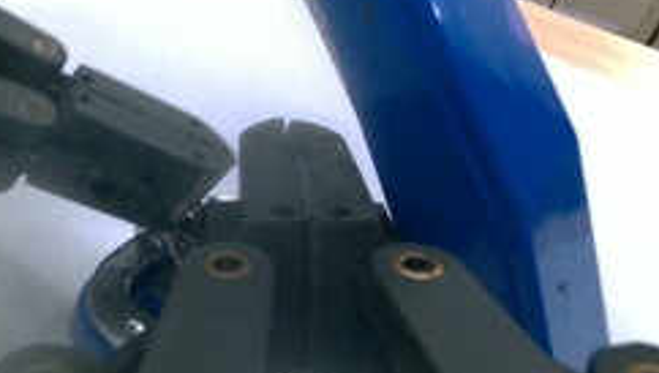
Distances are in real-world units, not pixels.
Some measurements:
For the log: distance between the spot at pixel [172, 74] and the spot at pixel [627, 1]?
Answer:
It comes to 1.270 meters.
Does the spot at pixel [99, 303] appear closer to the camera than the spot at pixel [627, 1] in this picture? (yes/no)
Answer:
Yes.
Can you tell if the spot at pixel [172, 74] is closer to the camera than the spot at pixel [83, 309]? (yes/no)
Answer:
No.
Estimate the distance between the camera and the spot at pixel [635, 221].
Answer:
The depth is 0.216 meters.
